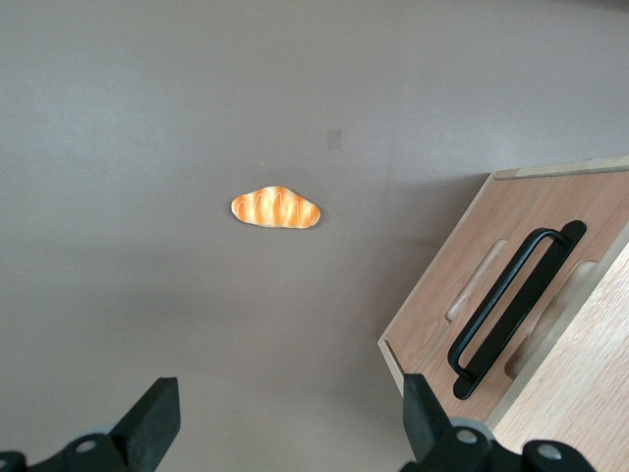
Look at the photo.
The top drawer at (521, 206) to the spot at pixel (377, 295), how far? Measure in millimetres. 255 mm.
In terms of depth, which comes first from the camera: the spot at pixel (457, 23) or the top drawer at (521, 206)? The top drawer at (521, 206).
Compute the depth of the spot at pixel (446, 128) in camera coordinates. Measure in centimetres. 59.6 cm.
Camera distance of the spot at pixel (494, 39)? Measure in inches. 22.9 in.
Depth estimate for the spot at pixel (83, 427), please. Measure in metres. 0.635 m.
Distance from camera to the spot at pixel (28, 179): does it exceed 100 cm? No.
